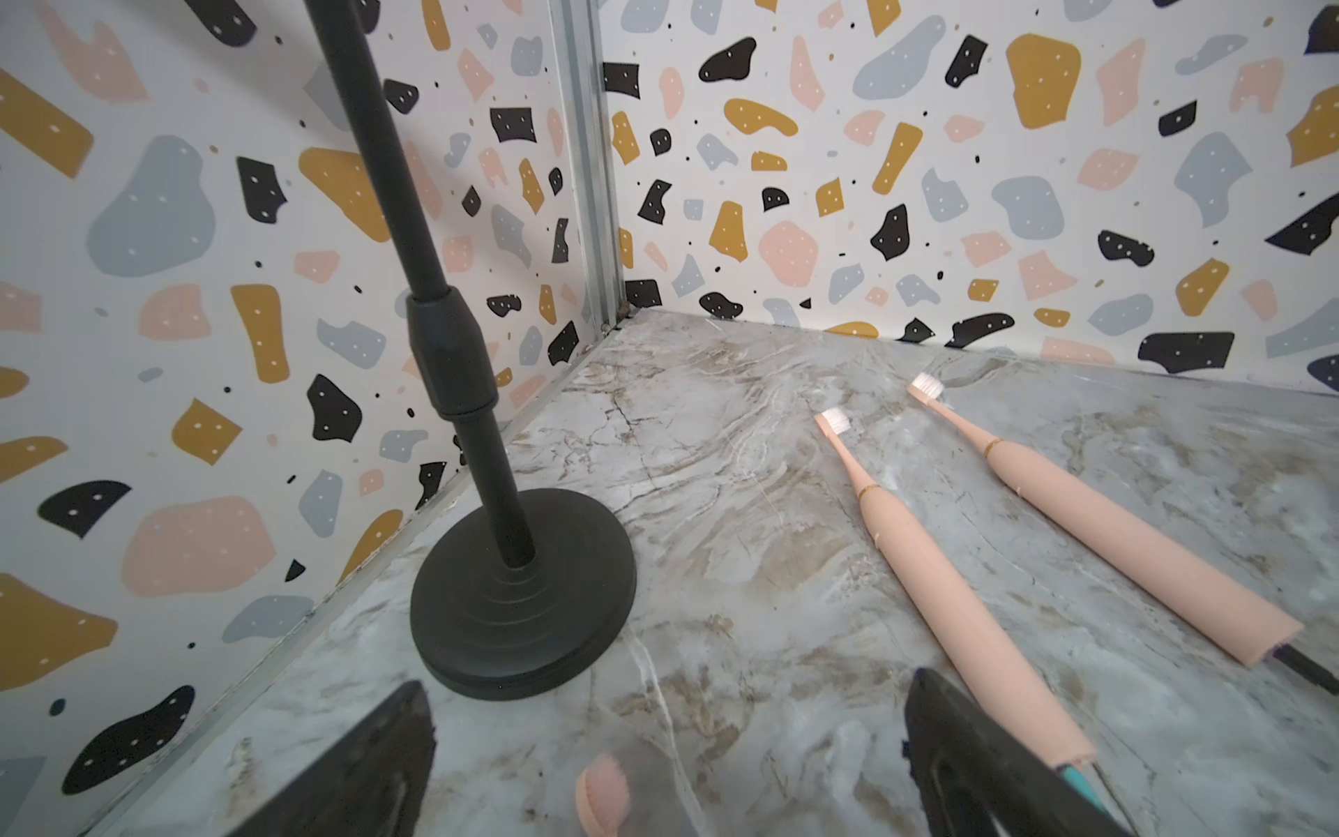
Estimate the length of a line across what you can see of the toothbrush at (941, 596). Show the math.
True size ≈ 2.4 cm
Edges: (920, 613), (964, 580)
Size in pixels = √((964 - 920)² + (613 - 580)²) = 55 px
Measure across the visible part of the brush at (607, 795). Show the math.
True size ≈ 2.0 cm
Edges: (575, 795), (629, 795)
Size in pixels = 629 - 575 = 54 px
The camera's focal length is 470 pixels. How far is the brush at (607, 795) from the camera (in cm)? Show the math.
Depth = focal length × true size / size in pixels = 470 × 2.0 / 54 = 17.4 cm
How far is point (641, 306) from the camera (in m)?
0.563
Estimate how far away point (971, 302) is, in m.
0.431
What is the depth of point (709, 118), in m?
0.428
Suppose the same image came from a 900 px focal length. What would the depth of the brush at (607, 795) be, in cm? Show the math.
Depth = focal length × true size / size in pixels = 900 × 2.0 / 54 = 33.3 cm
